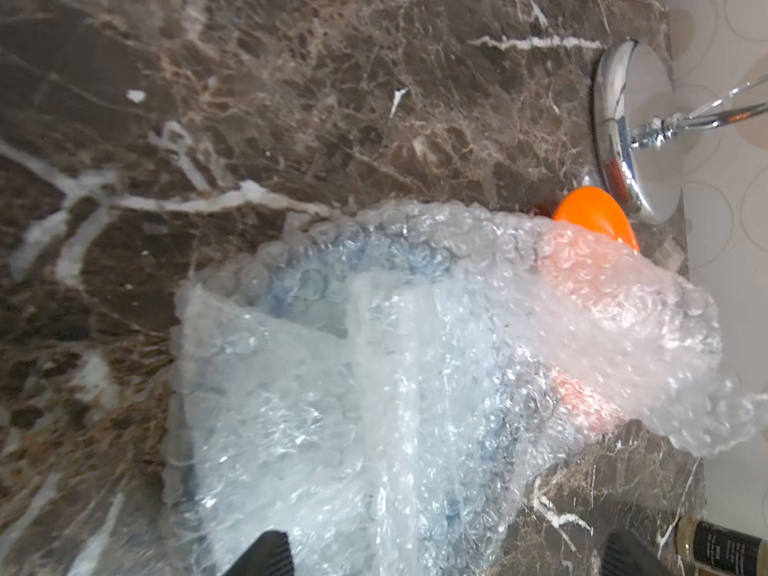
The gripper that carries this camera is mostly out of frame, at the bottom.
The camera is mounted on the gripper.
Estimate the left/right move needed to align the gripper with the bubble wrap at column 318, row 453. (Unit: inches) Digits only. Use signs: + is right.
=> -1.5
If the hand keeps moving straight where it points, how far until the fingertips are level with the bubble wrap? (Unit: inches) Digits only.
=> 1.4
